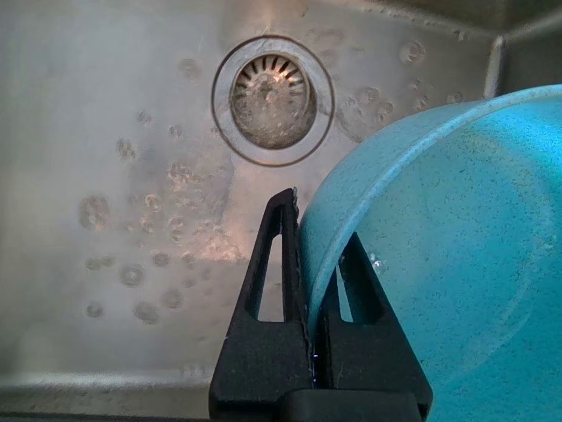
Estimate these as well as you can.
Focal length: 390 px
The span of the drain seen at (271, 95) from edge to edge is 4 inches.
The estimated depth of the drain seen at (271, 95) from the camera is 14 inches.
